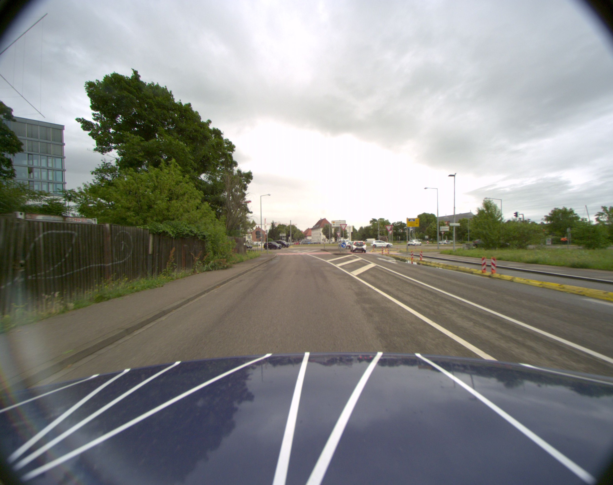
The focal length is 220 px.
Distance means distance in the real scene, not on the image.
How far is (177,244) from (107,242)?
3484 millimetres

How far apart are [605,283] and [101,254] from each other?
16343mm

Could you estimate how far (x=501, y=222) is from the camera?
24525mm

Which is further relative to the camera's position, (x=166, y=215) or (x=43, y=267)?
(x=166, y=215)

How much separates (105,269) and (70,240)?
4.06ft

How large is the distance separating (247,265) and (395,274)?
32.0 ft

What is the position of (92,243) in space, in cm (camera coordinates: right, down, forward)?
(-571, -3, 570)

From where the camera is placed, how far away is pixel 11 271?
4050 millimetres

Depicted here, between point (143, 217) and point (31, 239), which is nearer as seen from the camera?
point (31, 239)

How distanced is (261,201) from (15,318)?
3387 centimetres

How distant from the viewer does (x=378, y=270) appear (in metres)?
11.2

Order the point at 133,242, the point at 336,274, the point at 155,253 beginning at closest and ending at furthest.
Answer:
the point at 133,242, the point at 155,253, the point at 336,274

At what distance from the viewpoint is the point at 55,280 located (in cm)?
485

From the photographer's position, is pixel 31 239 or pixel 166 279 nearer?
pixel 31 239

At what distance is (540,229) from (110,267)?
1430 inches

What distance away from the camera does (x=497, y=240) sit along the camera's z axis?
2451 centimetres

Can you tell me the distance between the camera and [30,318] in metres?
4.36

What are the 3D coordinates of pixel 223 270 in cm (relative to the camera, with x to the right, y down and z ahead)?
(-478, 146, 1221)

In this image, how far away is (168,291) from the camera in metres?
7.32

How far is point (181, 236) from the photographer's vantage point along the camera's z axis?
369 inches

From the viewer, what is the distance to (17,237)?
4071mm

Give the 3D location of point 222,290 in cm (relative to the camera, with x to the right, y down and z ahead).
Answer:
(-307, 164, 781)

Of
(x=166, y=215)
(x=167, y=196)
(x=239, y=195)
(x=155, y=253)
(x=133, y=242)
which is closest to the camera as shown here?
(x=133, y=242)
